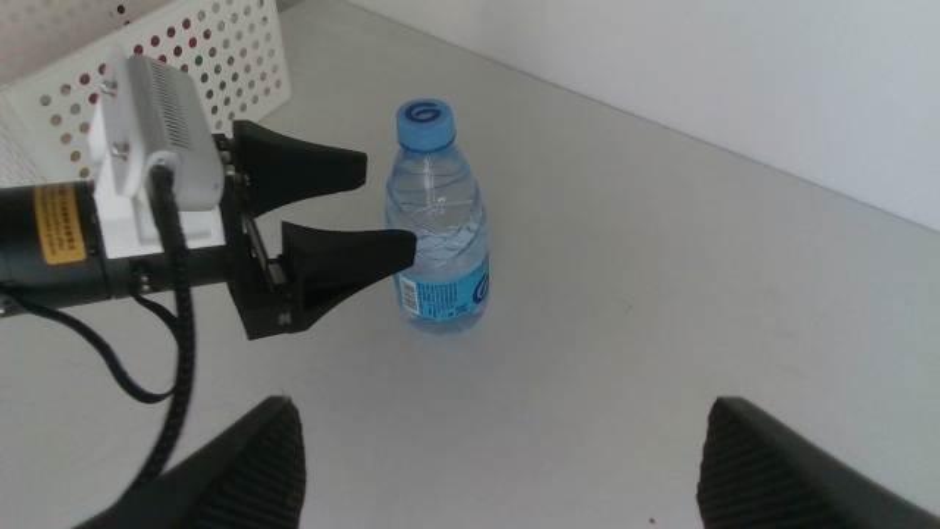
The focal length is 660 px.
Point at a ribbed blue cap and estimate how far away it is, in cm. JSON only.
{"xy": [426, 115], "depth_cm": 35.7}
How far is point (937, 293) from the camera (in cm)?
47.5
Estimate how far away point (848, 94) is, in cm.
50.2
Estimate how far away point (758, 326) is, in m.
0.46
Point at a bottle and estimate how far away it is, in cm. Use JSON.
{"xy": [435, 207], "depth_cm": 37.6}
